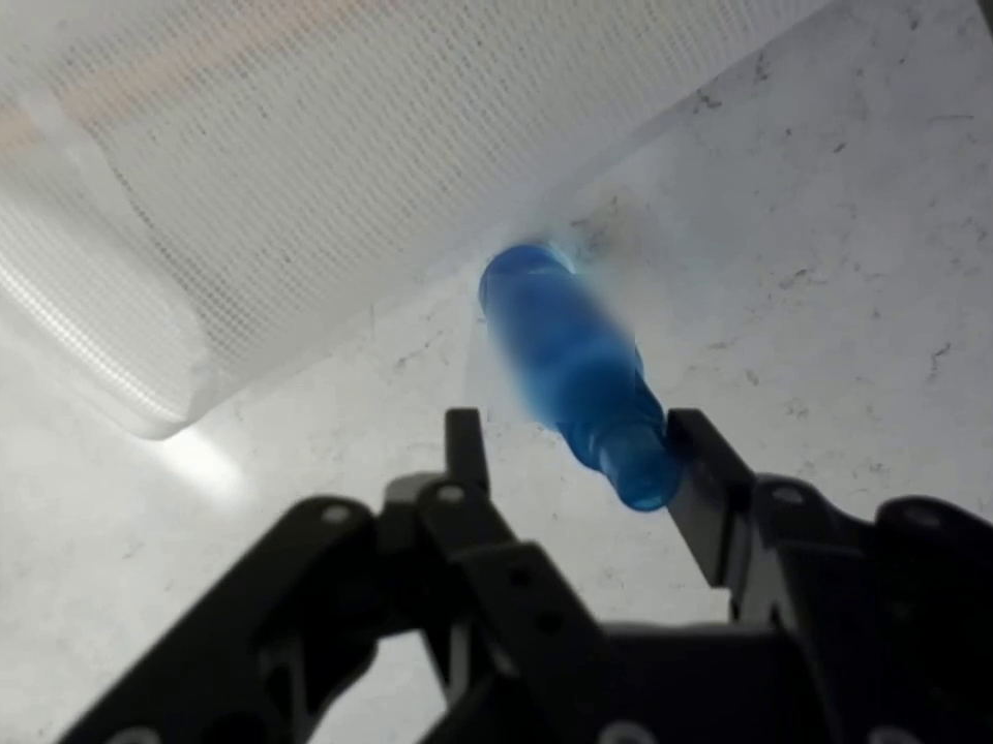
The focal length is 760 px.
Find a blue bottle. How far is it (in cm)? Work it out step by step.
Location: (568, 341)
Edges: (535, 416), (630, 341)
Size in the image = sqrt((630 - 535)^2 + (416 - 341)^2) = 121 px
Actual size: about 3.0 cm
Distance = focal length * actual size / size in the image = 760 * 3.0 / 121 = 18.8 cm
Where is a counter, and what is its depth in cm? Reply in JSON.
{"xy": [852, 311], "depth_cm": 28.2}
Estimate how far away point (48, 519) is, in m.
0.282
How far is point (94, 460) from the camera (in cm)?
27.4
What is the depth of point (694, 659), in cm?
9.1
